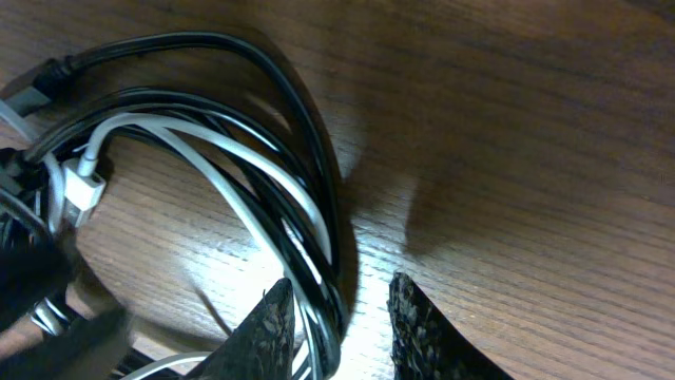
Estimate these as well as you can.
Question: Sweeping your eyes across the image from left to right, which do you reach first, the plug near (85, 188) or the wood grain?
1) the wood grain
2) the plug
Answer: 2) the plug

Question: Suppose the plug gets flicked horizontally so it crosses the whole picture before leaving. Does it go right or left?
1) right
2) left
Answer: 1) right

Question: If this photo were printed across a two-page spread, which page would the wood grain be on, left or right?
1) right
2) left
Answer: 1) right

